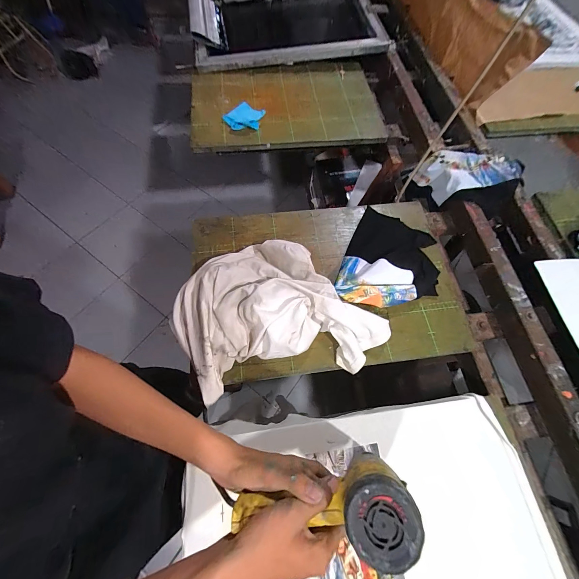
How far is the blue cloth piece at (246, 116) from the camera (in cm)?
78.9
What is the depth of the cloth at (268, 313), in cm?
50.7
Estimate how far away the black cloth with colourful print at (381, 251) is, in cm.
59.9
